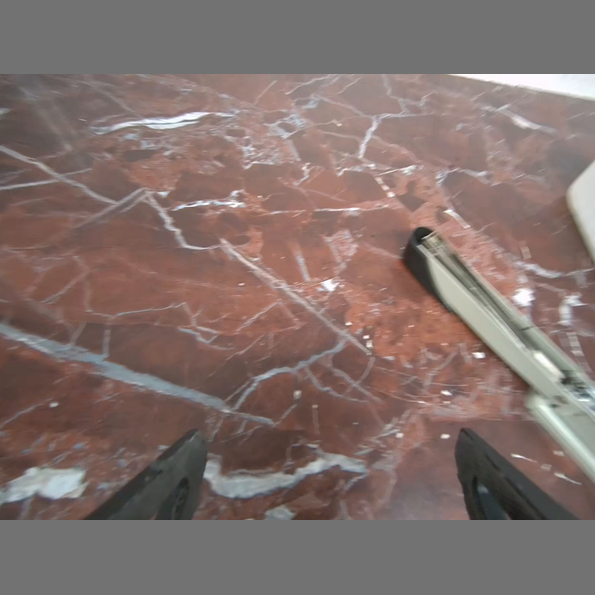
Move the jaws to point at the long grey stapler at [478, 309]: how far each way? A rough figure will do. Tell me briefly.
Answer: Shift it 11 centimetres right and 0 centimetres up.
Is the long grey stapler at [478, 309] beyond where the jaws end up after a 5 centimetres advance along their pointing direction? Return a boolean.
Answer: true
